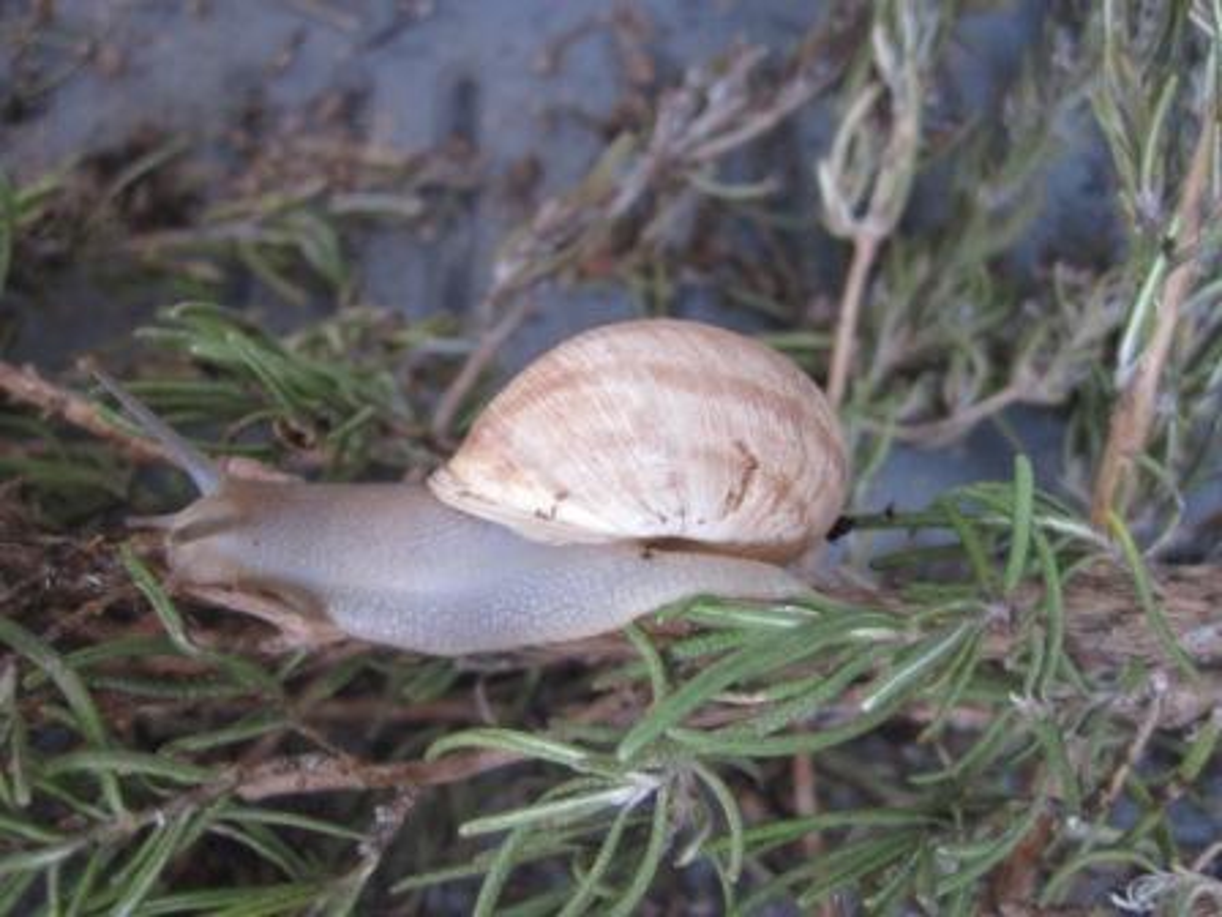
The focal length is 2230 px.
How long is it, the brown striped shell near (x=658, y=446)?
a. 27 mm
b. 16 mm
a

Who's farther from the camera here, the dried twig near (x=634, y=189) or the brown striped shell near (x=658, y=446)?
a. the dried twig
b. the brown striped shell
a

